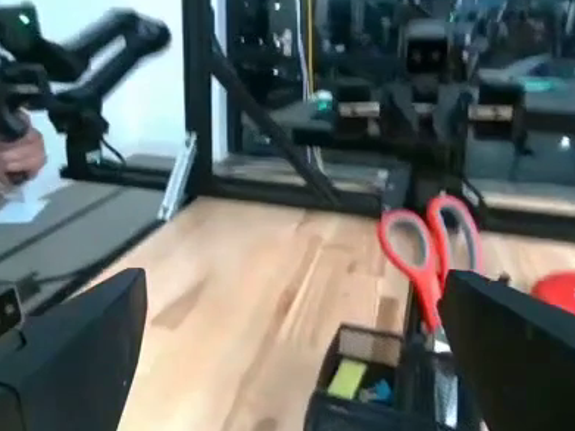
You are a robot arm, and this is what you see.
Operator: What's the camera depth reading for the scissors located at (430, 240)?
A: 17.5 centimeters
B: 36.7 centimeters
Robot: B: 36.7 centimeters
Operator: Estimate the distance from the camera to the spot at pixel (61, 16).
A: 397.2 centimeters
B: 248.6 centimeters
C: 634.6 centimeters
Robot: B: 248.6 centimeters
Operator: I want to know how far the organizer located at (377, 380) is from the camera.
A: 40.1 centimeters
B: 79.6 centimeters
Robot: A: 40.1 centimeters
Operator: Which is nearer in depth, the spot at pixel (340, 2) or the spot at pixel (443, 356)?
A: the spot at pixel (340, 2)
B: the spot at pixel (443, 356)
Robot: B: the spot at pixel (443, 356)
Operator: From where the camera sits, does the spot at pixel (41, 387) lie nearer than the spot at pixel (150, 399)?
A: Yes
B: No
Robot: A: Yes
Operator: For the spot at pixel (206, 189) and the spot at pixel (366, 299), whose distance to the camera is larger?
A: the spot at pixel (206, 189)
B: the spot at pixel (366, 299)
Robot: A: the spot at pixel (206, 189)
